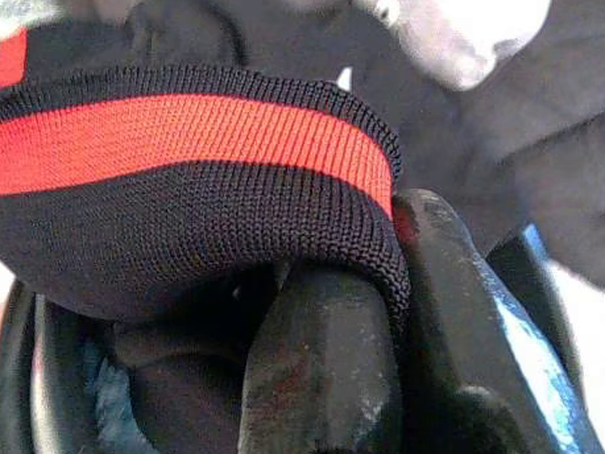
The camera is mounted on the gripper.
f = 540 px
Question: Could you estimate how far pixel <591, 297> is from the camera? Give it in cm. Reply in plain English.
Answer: Looking through the camera, pixel <591, 297> is about 74.3 cm away.

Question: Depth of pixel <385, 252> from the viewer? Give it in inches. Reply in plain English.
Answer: From the viewpoint of this photo, pixel <385, 252> is 2.6 in away.

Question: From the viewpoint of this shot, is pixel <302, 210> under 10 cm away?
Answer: Yep

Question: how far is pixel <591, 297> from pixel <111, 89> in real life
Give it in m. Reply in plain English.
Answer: A straight line from pixel <111, 89> to pixel <591, 297> would be 0.788 m long.

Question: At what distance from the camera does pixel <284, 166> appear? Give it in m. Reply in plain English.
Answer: Seen from the camera, pixel <284, 166> lies at a depth of 0.074 m.

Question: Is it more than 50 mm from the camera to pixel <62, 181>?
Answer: Yep

